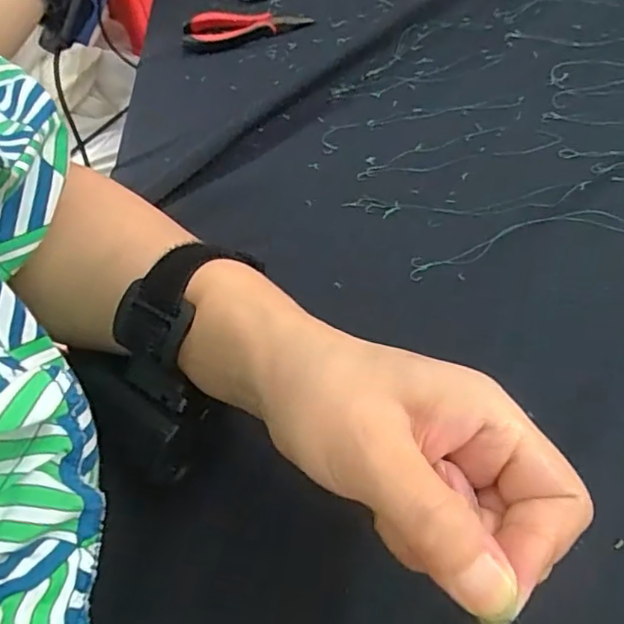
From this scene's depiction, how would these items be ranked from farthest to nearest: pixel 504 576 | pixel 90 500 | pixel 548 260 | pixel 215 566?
pixel 548 260
pixel 215 566
pixel 90 500
pixel 504 576

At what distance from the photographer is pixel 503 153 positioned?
394 mm

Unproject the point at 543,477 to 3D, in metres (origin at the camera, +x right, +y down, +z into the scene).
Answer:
(0.071, 0.050, 0.166)

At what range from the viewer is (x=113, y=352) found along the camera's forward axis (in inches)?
10.51

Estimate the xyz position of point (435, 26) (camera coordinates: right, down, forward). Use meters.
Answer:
(0.115, -0.263, 0.493)

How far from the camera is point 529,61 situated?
17.61 inches

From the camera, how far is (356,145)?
0.42 metres

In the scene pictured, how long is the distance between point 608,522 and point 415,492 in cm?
14.5

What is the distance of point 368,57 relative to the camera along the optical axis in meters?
0.48

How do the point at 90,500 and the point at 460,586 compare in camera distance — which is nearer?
the point at 460,586

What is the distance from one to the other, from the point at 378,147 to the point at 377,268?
114 mm

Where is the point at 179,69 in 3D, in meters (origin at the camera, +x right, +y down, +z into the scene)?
(-0.115, -0.217, 0.501)

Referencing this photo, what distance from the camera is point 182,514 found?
272 mm

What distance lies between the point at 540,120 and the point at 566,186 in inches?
2.94

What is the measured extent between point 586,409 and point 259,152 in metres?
0.29

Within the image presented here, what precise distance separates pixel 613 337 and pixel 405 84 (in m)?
0.27

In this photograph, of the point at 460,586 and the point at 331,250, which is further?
the point at 331,250

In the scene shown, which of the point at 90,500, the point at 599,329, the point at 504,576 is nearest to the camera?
the point at 504,576

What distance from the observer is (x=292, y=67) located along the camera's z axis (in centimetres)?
49.0

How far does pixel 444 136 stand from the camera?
1.332 feet

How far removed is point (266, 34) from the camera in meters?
0.52

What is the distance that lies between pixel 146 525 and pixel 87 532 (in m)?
0.10

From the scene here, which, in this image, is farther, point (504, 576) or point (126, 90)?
point (126, 90)
